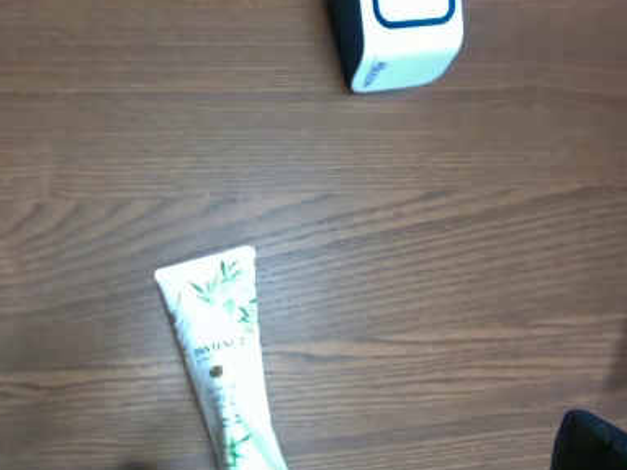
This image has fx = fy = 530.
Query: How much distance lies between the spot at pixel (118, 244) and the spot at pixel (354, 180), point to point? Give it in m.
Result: Looks like 0.198 m.
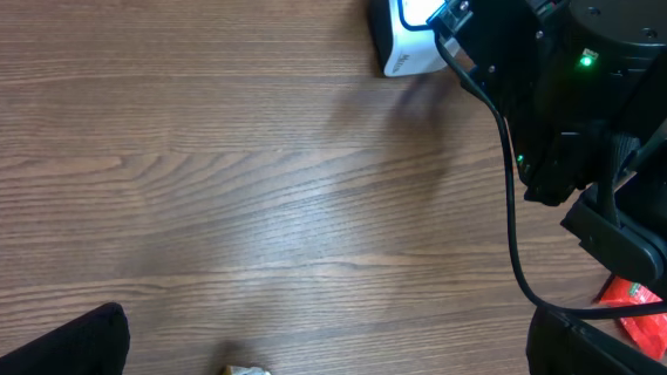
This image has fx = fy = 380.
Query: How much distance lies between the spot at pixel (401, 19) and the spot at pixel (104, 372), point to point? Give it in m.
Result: Looks like 0.408 m.
